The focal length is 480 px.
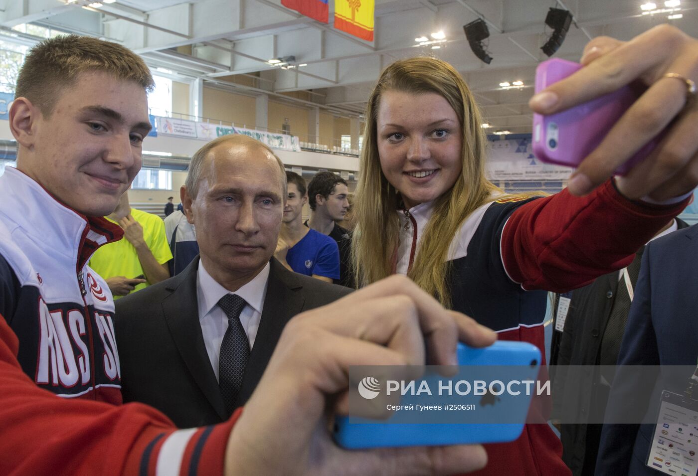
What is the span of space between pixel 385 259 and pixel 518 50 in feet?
44.2

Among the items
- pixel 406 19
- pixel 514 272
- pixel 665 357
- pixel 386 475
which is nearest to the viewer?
pixel 386 475

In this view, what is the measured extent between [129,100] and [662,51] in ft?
3.74

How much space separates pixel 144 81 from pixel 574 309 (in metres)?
2.87

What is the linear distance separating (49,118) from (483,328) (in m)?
1.12

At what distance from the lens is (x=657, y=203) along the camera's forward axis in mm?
686

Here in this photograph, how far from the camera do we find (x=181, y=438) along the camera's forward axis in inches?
20.5

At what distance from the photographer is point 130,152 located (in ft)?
4.11

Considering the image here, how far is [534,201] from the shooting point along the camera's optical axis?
1.09m

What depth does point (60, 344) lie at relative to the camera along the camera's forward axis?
1.02m

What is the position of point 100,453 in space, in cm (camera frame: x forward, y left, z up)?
(52, 27, -23)

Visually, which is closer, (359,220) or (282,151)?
(359,220)

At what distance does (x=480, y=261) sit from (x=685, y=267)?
2.66 feet

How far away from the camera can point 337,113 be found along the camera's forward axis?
882 inches

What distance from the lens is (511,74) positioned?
1614 cm

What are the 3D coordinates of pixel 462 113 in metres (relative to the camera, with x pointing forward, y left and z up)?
(1.41, -0.33, 0.36)

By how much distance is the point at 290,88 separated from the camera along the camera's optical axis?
18.0 metres

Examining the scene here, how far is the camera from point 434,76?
137 cm

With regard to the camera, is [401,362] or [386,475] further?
[386,475]

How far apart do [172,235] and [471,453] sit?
4.07 meters

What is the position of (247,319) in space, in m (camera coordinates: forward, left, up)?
(1.54, 0.32, -0.26)

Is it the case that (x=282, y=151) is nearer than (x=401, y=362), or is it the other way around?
(x=401, y=362)

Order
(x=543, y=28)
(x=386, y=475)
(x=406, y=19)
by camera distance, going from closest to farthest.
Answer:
(x=386, y=475) < (x=543, y=28) < (x=406, y=19)
